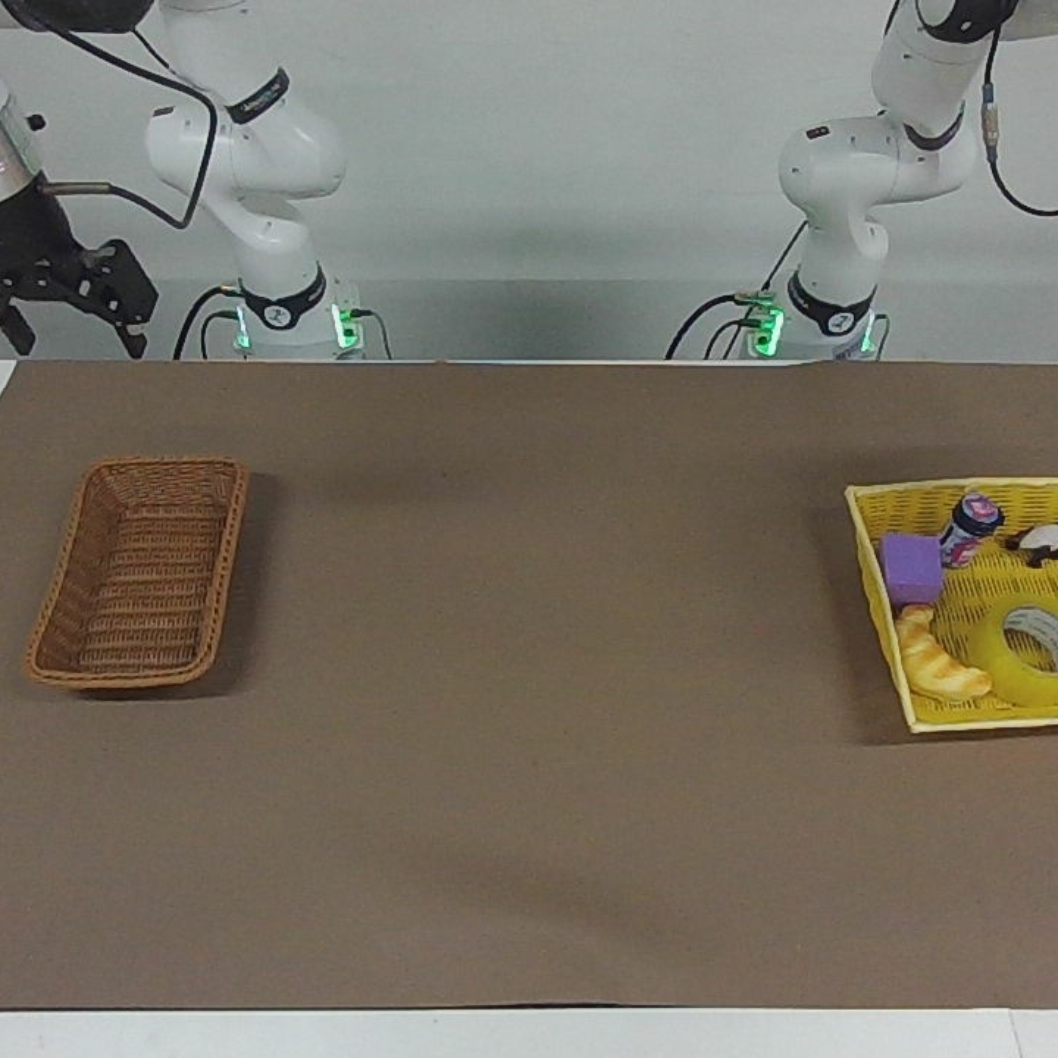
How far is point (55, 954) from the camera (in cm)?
80.0
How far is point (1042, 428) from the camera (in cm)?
118.2
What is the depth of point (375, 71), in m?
1.548
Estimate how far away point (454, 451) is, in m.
1.155
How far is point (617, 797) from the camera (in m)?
0.888
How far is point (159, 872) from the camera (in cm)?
84.2
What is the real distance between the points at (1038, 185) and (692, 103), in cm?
71.9
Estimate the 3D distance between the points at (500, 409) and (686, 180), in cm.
80.9
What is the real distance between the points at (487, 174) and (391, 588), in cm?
100.4
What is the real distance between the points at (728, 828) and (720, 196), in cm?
130.2
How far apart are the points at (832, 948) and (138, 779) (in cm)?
67.7
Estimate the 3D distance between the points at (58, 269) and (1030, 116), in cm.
167.5
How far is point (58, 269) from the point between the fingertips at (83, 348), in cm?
9.9
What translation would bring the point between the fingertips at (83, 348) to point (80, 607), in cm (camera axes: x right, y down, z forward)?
-13.0, 23.0, 25.0
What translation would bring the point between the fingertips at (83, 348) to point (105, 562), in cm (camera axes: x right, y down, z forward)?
-12.2, 18.2, 29.2
